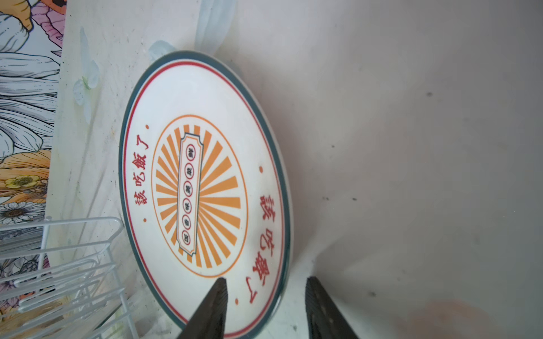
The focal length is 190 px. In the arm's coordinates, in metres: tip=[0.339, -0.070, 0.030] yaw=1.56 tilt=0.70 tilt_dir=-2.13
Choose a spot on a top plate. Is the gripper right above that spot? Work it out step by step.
Top plate: at (202, 175)
Where the gripper would land: (265, 286)
Offset right in the image ≈ -0.060 m
Offset up in the image ≈ 0.048 m
Image right, in the arm's axes = (cos(yaw), sin(yaw)) = (cos(1.56), sin(1.56)) = (0.011, 1.000)
Image up, in the arm's axes = (-sin(yaw), cos(yaw)) = (-1.000, 0.011)
Move = offset right * image right + offset up * image up = -0.060 * (0.011, 1.000) + 0.048 * (-1.000, 0.011) = (-0.049, -0.059) m
New position = tip + move = (0.339, -0.070) + (-0.049, -0.059) = (0.290, -0.129) m
Length of the move = sqrt((-0.049)^2 + (-0.059)^2) = 0.077 m
Lined up (within 0.02 m)? 0.077 >= 0.02, so no
